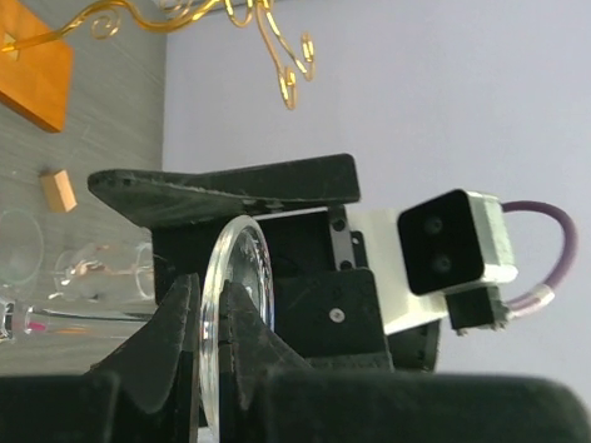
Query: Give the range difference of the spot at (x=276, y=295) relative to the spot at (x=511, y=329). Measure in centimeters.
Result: Roughly -58.9cm.
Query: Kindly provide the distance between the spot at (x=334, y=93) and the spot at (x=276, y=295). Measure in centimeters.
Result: Roughly 76.5cm.
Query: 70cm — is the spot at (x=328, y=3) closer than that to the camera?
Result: No.
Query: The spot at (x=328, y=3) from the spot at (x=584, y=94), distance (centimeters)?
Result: Roughly 43.7cm.
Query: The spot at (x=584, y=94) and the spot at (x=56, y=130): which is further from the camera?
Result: The spot at (x=584, y=94).
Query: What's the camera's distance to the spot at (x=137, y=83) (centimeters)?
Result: Roughly 90.0cm.
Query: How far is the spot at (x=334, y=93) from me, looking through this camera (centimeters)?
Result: Roughly 96.1cm.
